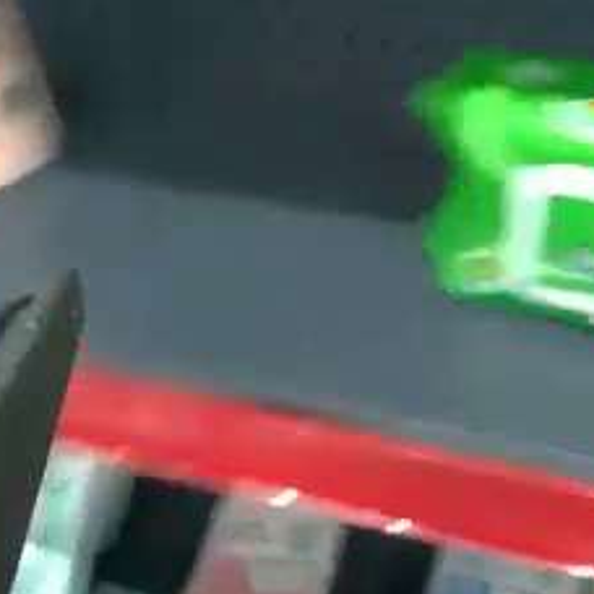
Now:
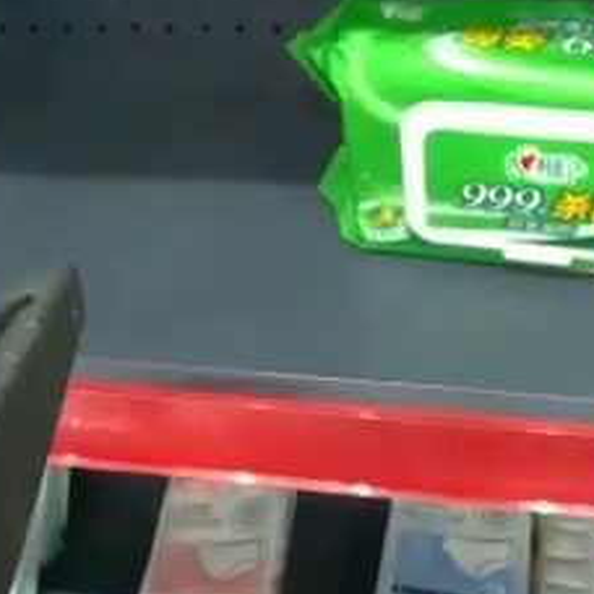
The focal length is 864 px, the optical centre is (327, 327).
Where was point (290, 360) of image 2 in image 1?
[378, 398]
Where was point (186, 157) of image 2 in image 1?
[294, 183]
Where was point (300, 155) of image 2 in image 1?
[406, 194]
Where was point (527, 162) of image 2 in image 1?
out of view
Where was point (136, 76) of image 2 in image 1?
[254, 98]
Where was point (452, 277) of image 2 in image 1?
[545, 336]
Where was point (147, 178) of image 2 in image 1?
[255, 199]
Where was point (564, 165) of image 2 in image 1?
out of view
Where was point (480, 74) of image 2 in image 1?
out of view
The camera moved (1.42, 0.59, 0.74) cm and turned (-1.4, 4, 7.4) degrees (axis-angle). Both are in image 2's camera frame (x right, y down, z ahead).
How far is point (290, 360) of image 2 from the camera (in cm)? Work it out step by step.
In image 1: (378, 398)
Lens distortion: small
Corrected for the turn = (378, 398) rotated by (1.4, -4, -7.4) degrees = (325, 373)
Disparity in x = 325 - 290 = 35 px
Pixels from centre = 325 - 327 = -2 px
Depth = (focal length * move right - pixels from centre * move ahead) / disparity = (864 * 1.42 - (-2) * 0.74) / 35 = (1226.88 - (-1.48)) / 35 = 1228.36 / 35 = 35.1 cm
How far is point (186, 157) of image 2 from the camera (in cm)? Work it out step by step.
In image 1: (294, 183)
Lens distortion: small
Corrected for the turn = (294, 183) rotated by (1.4, -4, -7.4) degrees = (213, 170)
Disparity in x = 213 - 186 = 27 px
Pixels from centre = 213 - 327 = -114 px
Depth = (focal length * move right - pixels from centre * move ahead) / disparity = (864 * 1.42 - (-114) * 0.74) / 27 = (1226.88 - (-84.36)) / 27 = 1311.24 / 27 = 48.6 cm
